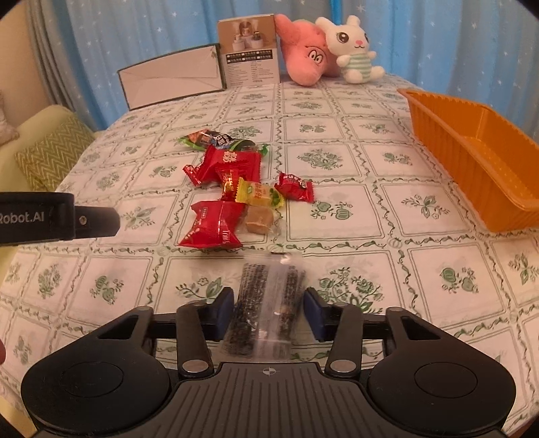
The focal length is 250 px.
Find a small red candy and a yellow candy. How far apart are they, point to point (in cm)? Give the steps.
Small red candy: at (294, 186), depth ≈ 23.0 cm
Yellow candy: at (259, 193), depth ≈ 22.7 cm
Offset in the image plane ≈ 3.2 cm
Depth offset = 23.0 - 22.7 = 0.3 cm
Distance = √(offset in the image plane² + depth offset²) = √(3.2² + 0.3²) = 3.2 cm
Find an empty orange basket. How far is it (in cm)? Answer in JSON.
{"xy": [471, 148], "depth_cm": 17.6}
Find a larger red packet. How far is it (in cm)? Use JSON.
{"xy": [232, 158], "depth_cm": 25.4}
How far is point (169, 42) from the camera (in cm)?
71.0
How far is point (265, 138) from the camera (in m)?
0.334
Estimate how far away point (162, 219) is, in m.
0.243
